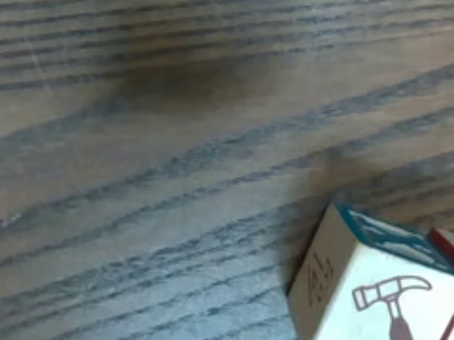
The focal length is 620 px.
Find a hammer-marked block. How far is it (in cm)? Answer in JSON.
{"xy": [379, 286], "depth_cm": 13.4}
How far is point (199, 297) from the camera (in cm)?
16.0
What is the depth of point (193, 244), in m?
0.156
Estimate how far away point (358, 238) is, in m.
0.134
